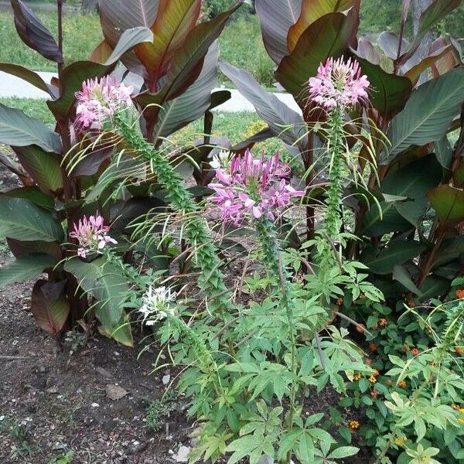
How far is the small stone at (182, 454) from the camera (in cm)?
204.5
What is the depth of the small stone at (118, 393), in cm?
227.7
